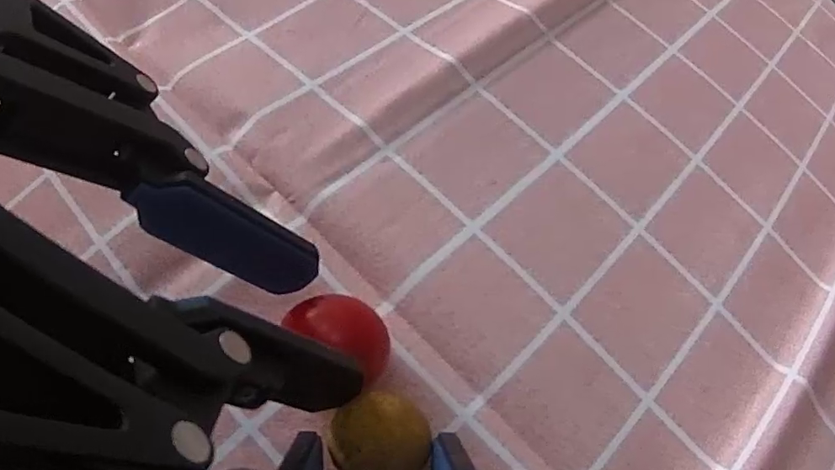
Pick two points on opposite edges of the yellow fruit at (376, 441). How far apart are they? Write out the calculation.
Real size ≈ 2.5 cm
Endpoints: (336, 468), (421, 414)
Size in the image = sqrt((421 - 336)^2 + (468 - 414)^2) = 101 px
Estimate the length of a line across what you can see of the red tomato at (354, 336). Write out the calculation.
Real size ≈ 2.7 cm
Endpoints: (304, 300), (387, 360)
Size in the image = sqrt((387 - 304)^2 + (360 - 300)^2) = 102 px
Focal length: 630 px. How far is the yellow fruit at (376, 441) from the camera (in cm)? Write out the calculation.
Distance from the camera = focal length * real size / size in the image = 630 * 2.5 / 101 = 15.6 cm
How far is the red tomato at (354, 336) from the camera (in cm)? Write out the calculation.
Distance from the camera = focal length * real size / size in the image = 630 * 2.7 / 102 = 16.7 cm
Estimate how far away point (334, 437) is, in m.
0.156
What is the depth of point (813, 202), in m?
0.218
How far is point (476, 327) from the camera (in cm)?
18.7
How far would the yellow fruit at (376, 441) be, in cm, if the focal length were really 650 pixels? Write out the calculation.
Distance from the camera = focal length * real size / size in the image = 650 * 2.5 / 101 = 16.1 cm
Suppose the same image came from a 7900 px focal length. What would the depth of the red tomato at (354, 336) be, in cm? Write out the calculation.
Distance from the camera = focal length * real size / size in the image = 7900 * 2.7 / 102 = 209.1 cm
